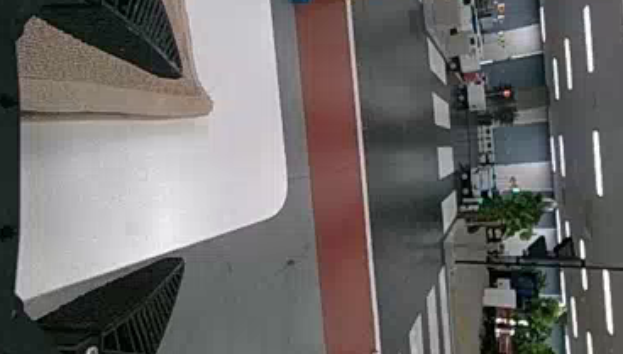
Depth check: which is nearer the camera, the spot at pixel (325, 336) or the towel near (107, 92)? That's the towel near (107, 92).
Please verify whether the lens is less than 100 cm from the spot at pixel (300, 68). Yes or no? no
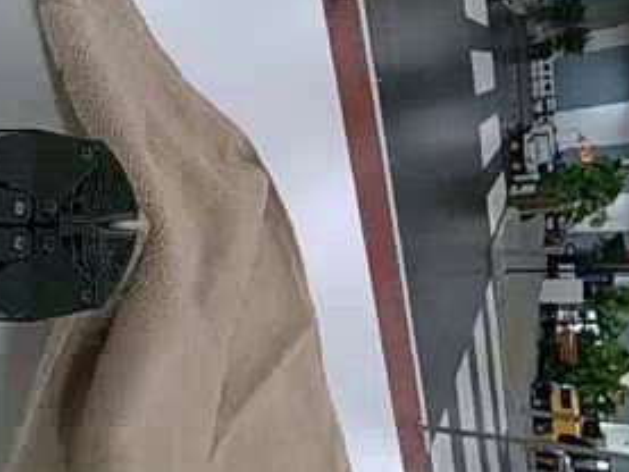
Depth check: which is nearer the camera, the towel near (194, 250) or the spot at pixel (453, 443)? That's the towel near (194, 250).
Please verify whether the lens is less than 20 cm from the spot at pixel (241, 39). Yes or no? no
